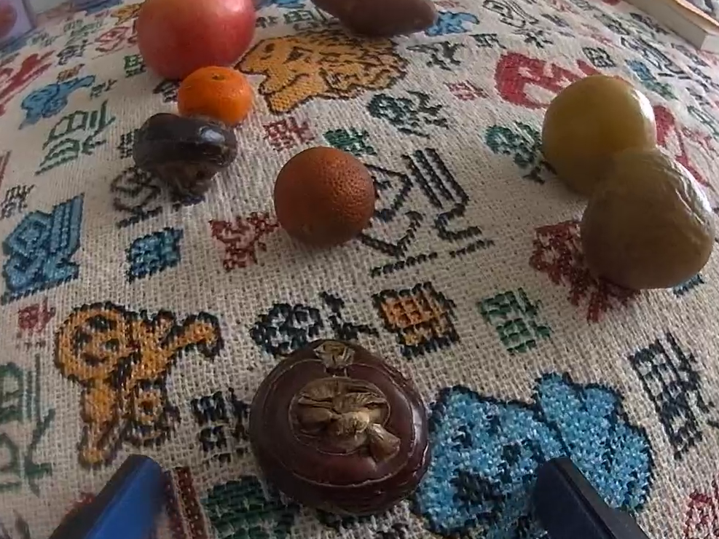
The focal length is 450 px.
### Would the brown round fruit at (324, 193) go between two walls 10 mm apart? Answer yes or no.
no

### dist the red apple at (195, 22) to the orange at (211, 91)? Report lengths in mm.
54

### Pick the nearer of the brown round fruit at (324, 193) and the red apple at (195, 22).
brown round fruit

